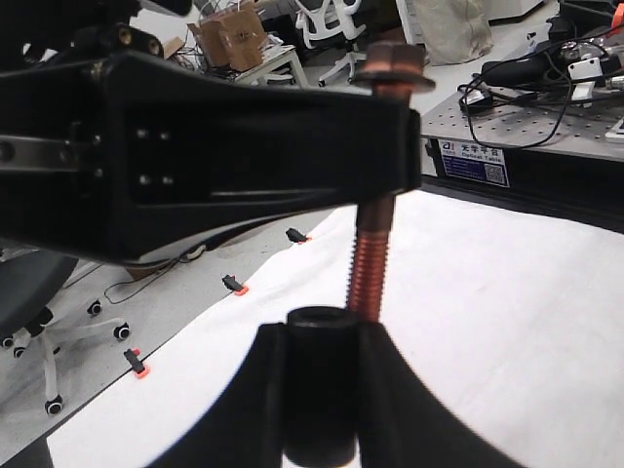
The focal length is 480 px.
The depth of the point at [524, 222] is 591 millimetres.
The point at [60, 296] is farther from the camera than the short black sleeve at [320, 361] by 2530 millimetres.
The point at [515, 333] sits 464 millimetres from the camera.
Of the point at [592, 426] and the point at [243, 324], the lower depth value goes to the point at [592, 426].
From where the picture was taken, the point at [391, 426] is about 75 millimetres away.
The point at [432, 145] sits 786 millimetres from the camera.
